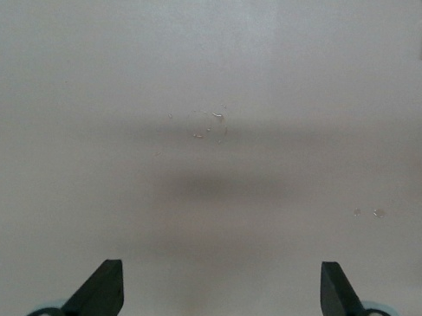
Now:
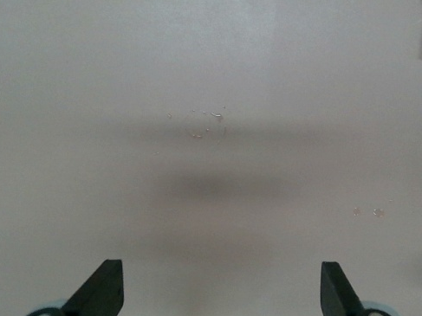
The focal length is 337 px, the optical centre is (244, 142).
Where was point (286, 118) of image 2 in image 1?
[287, 118]
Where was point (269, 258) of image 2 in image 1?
[269, 258]
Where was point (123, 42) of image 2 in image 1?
[124, 42]
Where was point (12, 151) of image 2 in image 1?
[13, 150]
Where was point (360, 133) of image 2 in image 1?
[361, 134]
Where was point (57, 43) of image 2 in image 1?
[58, 43]
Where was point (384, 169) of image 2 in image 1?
[384, 169]
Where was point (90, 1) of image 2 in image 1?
[91, 1]
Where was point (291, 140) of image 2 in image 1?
[292, 141]
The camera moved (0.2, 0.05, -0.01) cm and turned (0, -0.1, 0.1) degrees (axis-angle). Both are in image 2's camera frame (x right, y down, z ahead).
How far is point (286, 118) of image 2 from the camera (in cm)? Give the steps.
Same point in image 1: (287, 118)
Lens distortion: small
Without the rotation = (287, 118) rotated by (0, 0.1, -0.1) degrees = (288, 118)
Parallax in x = 288 − 286 = 2 px, too small to triangulate
Estimated depth ≈ 55.4 cm
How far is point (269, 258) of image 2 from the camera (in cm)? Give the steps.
Same point in image 1: (269, 258)
Lens distortion: small
Without the rotation = (269, 258) rotated by (0, 0.1, -0.1) degrees = (270, 258)
Parallax in x = 270 − 269 = 1 px, too small to triangulate
Estimated depth ≈ 61.4 cm
